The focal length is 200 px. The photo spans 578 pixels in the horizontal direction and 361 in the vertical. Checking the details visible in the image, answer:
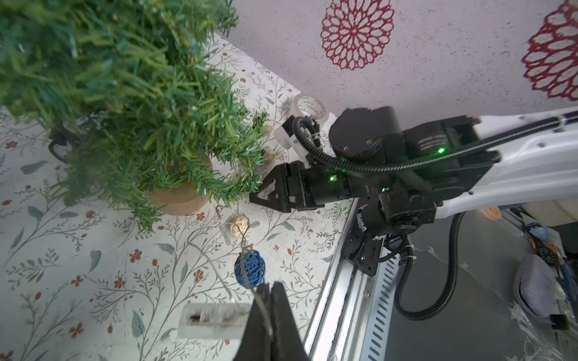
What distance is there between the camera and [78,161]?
187 millimetres

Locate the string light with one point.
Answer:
(242, 240)

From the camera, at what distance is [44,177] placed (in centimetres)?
30.8

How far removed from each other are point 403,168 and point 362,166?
0.117 feet

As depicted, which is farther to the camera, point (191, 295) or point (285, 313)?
point (191, 295)

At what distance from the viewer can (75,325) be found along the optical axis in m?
0.247

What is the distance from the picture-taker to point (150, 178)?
0.844 feet

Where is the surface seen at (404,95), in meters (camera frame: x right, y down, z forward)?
(0.344, -0.208, 0.536)

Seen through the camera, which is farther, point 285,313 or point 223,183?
point 223,183

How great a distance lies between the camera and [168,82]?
116 millimetres

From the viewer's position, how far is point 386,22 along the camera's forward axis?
18.21 inches

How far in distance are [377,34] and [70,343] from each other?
75.0 cm

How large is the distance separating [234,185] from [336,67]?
504mm

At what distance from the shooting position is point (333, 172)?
0.281 m

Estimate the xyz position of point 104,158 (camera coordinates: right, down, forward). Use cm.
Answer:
(-15.3, -1.7, 18.1)

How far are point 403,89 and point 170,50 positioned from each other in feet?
1.932

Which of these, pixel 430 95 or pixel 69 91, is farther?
pixel 430 95

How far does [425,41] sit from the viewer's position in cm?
45.2
